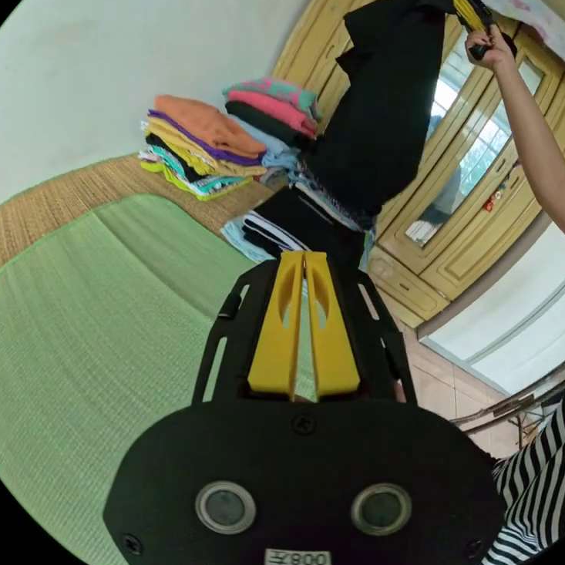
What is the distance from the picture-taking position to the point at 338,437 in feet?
0.151

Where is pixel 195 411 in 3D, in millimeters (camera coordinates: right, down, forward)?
(-25, 37, 54)

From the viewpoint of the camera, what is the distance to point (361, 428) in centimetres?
4.7

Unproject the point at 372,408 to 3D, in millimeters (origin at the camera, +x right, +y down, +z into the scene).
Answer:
(24, 35, 51)

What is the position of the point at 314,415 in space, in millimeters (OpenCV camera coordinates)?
(8, 35, 51)

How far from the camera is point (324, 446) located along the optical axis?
0.147 feet

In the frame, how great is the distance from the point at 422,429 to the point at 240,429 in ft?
0.157

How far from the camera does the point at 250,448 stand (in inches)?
1.79

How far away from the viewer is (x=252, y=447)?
46 millimetres

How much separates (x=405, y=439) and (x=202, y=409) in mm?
55

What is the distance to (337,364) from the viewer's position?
0.070 meters

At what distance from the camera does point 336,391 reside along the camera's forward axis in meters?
0.064

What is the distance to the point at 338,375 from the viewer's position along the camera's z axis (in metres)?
0.067

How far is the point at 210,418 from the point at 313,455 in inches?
1.13

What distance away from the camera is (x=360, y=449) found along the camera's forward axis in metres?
0.043
